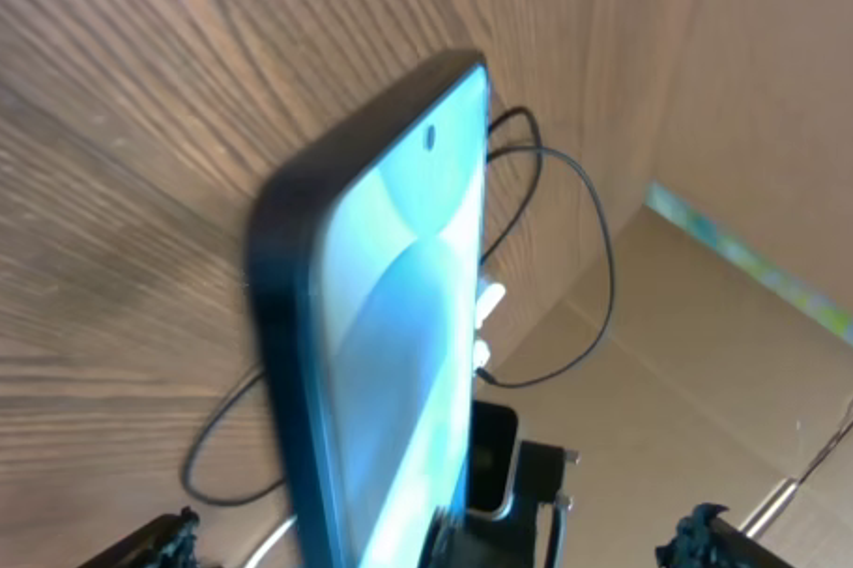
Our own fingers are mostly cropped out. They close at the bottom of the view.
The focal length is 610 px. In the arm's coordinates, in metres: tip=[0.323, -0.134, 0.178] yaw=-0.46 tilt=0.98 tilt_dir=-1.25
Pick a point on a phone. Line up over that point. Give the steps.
Phone: pixel (369, 208)
Spot straight below the gripper: (394, 529)
Offset right in the picture ≈ 0.016 m (measured parallel to the ground, though from here the point appears left of the landing spot)
Offset up in the picture ≈ 0.048 m
Picture right, in the arm's axes = (cos(yaw), sin(yaw)) = (cos(-0.46), sin(-0.46)) = (0.896, -0.444)
Picture up, in the arm's axes = (-sin(yaw), cos(yaw)) = (0.444, 0.896)
Move = offset right * picture right + offset up * picture up = 0.016 * (0.896, -0.444) + 0.048 * (0.444, 0.896) = (0.036, 0.036) m
New position = tip + move = (0.323, -0.134) + (0.036, 0.036) = (0.359, -0.098) m
Length of the move = sqrt(0.036^2 + 0.036^2) = 0.051 m
Already lined up (within 0.02 m)? 0.051 >= 0.02, so no
